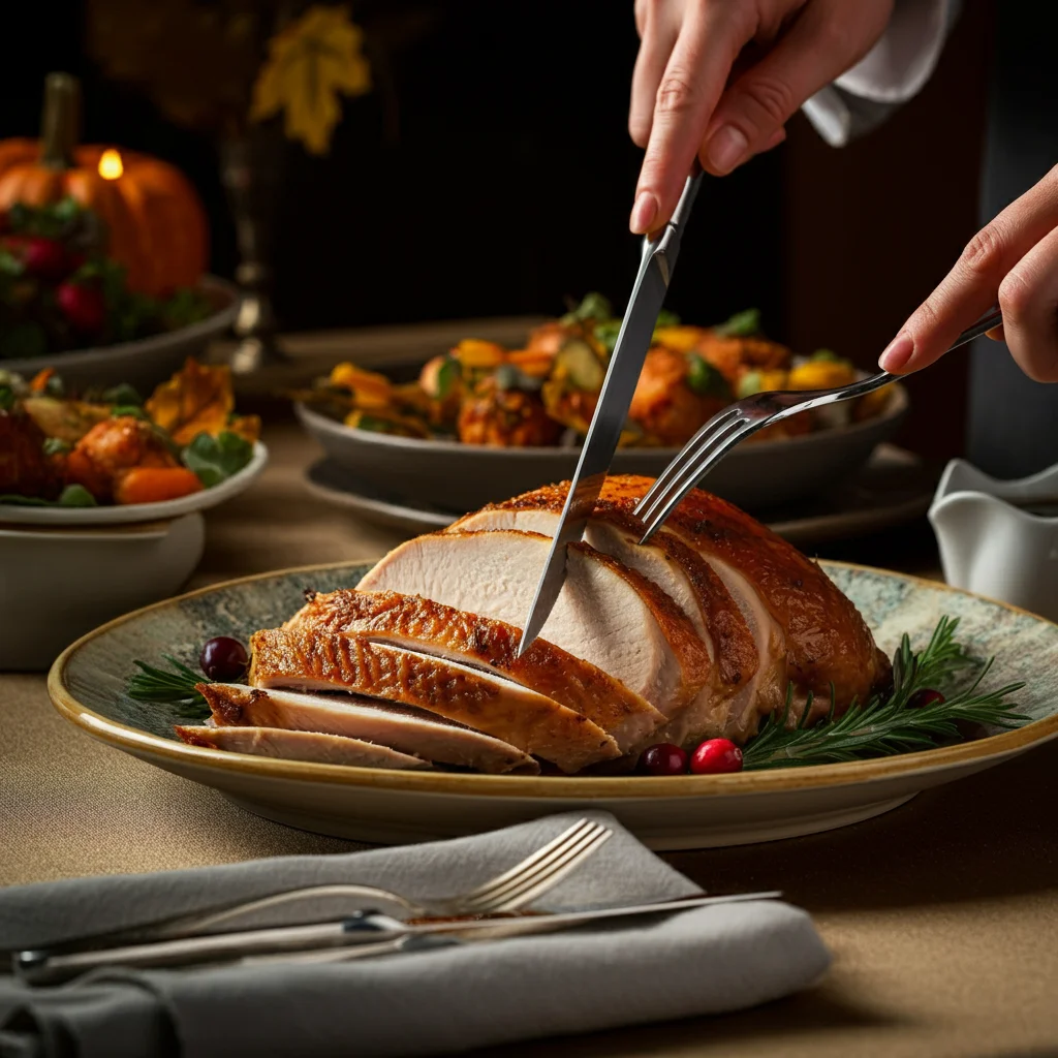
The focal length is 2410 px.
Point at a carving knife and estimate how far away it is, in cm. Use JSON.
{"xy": [612, 402], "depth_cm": 88.3}
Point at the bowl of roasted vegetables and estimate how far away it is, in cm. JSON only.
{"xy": [555, 404], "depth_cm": 121.3}
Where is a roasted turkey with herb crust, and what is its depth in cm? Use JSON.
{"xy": [587, 655], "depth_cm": 85.7}
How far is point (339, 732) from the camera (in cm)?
81.1
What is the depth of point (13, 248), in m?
1.410
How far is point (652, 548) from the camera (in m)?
0.876
